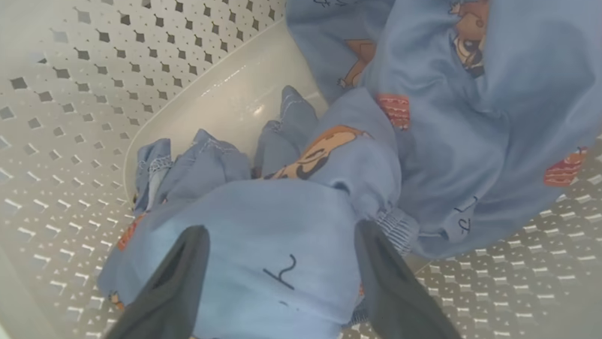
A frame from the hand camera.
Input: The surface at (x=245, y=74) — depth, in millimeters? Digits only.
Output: 222
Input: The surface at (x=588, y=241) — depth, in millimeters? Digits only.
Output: 164
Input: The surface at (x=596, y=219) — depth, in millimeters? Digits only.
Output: 166
